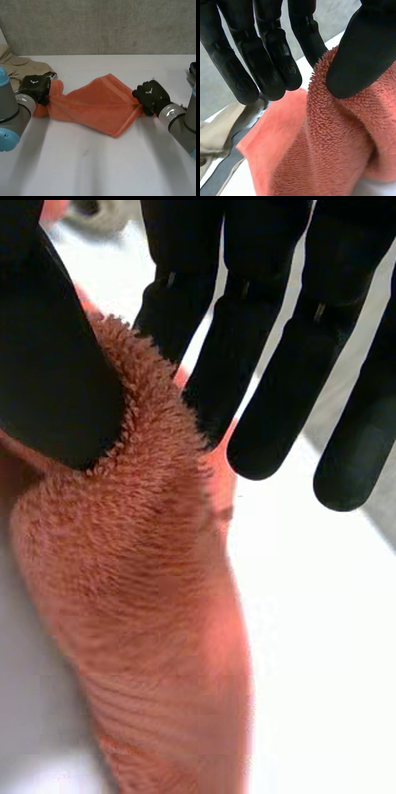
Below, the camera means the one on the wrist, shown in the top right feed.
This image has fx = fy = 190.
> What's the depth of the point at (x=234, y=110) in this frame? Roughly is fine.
14 in.
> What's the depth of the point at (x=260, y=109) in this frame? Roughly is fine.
15 in.
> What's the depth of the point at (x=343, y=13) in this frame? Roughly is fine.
26 in.
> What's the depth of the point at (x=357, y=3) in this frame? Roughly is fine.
26 in.
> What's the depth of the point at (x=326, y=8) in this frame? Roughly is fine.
25 in.
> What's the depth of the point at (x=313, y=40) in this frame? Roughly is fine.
6 in.
